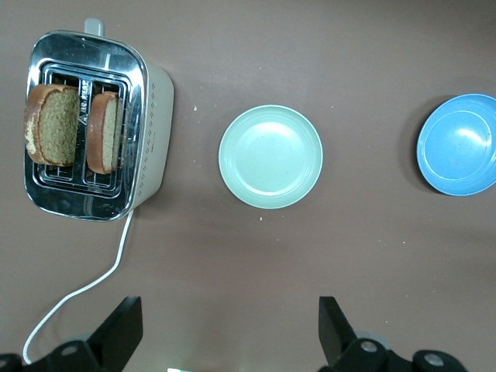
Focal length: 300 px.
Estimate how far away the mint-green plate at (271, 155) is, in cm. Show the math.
True span: about 20.0 cm
Edge pixels: (218, 156), (322, 156)
Apparent span = 322 - 218 = 104 px
Distance from the camera = focal length * true span / apparent span = 300 * 20.0 / 104 = 57.7 cm
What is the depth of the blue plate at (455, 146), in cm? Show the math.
True span: about 19.4 cm
Edge pixels: (456, 97), (456, 195)
Apparent span = 195 - 97 = 98 px
Distance from the camera = focal length * true span / apparent span = 300 * 19.4 / 98 = 59.4 cm
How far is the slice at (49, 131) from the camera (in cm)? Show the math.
True span: about 10.1 cm
Edge pixels: (46, 164), (54, 85)
Apparent span = sqrt((54 - 46)^2 + (164 - 85)^2) = 79 px
Distance from the camera = focal length * true span / apparent span = 300 * 10.1 / 79 = 38.4 cm
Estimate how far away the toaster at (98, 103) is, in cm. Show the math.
True span: about 24.7 cm
Edge pixels: (91, 220), (103, 36)
Apparent span = sqrt((103 - 91)^2 + (220 - 36)^2) = 184 px
Distance from the camera = focal length * true span / apparent span = 300 * 24.7 / 184 = 40.3 cm
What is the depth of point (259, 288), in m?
0.652
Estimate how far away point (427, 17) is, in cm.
55.8
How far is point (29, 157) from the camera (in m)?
0.399
